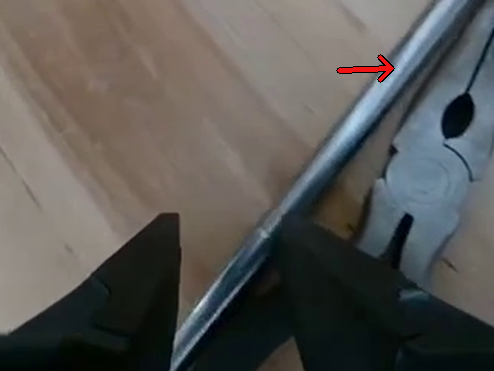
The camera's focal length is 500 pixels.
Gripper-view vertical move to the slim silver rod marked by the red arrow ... Up
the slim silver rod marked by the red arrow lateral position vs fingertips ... Right: 3.7 centimeters
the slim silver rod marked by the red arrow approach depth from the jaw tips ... 1.8 centimeters
